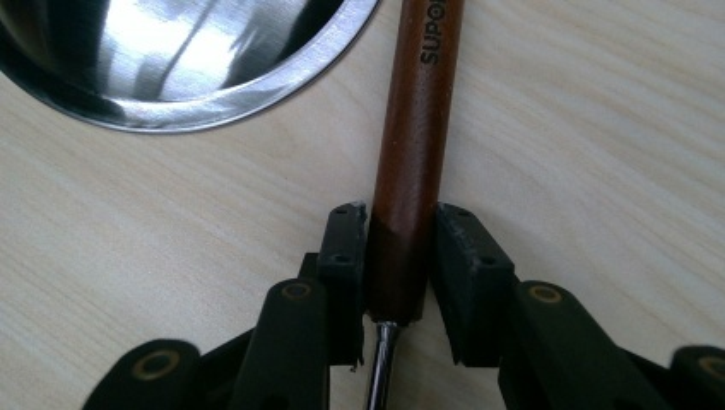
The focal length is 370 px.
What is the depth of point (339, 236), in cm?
7.9
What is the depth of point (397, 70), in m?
0.089
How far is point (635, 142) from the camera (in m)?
0.114
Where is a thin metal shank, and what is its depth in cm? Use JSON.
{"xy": [383, 366], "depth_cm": 8.5}
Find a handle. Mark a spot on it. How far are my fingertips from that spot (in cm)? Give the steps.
Where the fingertips would meet: at (391, 226), depth ~ 11.2 cm
Handle: at (414, 171), depth ~ 8.6 cm
Ahead = object depth - fingertip depth = 8.6 - 11.2 = -2.6 cm
Right of the fingertips ~ 0.3 cm
Down from the fingertips ~ -1.4 cm
Total distance = sqrt(ahead**2 + right**2 + down**2) = sqrt((-2.6)**2 + 0.3**2 + (-1.4)**2) = 3.0 cm
